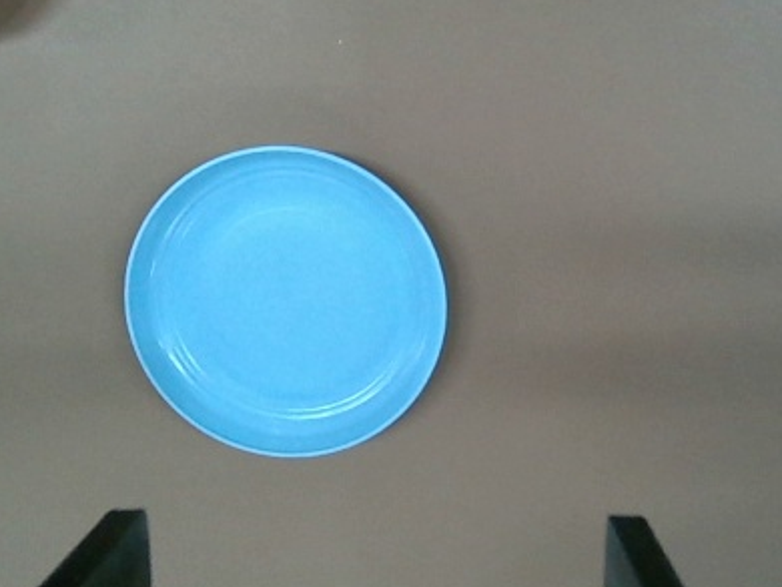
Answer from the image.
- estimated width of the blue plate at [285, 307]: 202mm.
